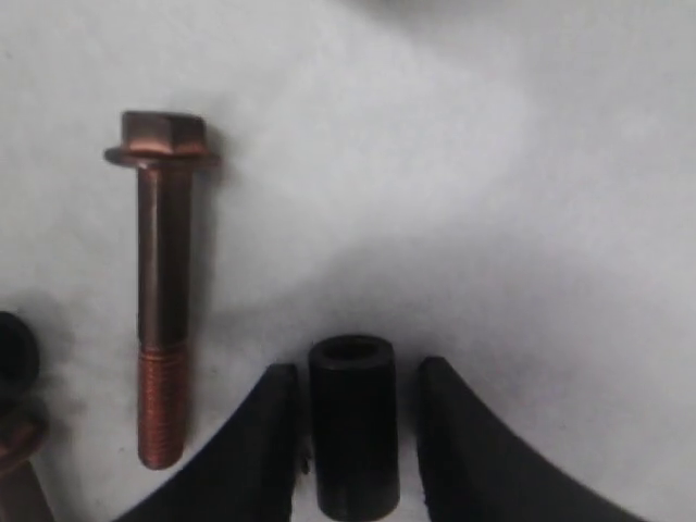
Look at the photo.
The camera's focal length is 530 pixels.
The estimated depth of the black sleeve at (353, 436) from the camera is 4.0 inches.
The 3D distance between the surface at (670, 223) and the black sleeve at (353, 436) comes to 3.0 inches.
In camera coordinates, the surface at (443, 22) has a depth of 4.0 inches.
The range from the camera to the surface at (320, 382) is 4.0 inches.
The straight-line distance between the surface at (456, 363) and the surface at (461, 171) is 1.7 inches.
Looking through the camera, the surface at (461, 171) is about 4.2 inches away.
